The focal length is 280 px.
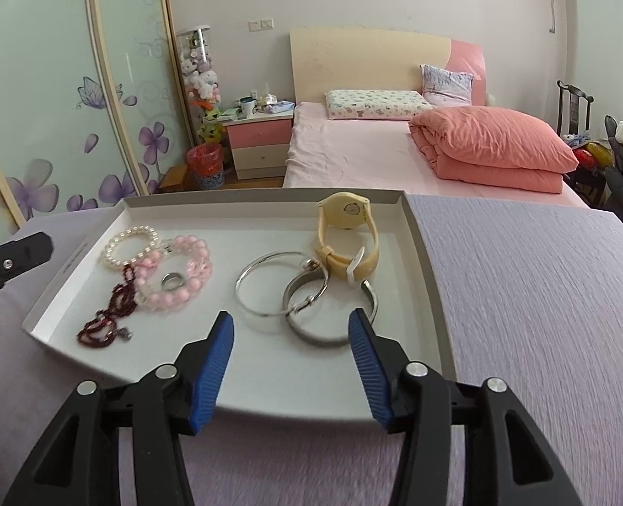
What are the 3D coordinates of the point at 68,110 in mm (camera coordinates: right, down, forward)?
(-1071, -635, 776)

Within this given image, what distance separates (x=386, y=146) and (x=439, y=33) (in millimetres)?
1295

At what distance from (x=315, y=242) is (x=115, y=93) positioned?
1.52 metres

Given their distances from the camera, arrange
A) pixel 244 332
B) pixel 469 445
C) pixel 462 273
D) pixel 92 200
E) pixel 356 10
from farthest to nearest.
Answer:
pixel 356 10, pixel 92 200, pixel 462 273, pixel 244 332, pixel 469 445

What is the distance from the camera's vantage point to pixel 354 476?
0.11m

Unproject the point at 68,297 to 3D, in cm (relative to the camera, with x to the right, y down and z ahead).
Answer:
(-24.0, 4.7, 20.1)

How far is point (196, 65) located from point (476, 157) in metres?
1.78

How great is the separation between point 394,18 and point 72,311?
226.0cm

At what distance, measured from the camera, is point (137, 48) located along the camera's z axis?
1.13 m

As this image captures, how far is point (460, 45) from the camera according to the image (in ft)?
4.72

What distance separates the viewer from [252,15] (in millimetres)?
1423

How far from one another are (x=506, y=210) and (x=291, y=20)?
1987 millimetres

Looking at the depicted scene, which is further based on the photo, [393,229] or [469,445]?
[393,229]

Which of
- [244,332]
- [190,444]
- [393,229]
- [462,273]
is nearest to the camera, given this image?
[190,444]

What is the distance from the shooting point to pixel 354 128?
138.1cm

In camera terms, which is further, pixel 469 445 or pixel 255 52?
pixel 255 52

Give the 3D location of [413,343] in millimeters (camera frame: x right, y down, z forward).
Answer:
(69, 60, 173)

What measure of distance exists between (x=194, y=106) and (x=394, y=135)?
1425mm

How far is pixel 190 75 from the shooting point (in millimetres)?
1535

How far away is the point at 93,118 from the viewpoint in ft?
3.12

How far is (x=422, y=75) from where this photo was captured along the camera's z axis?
1.58 metres

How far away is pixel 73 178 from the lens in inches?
35.10
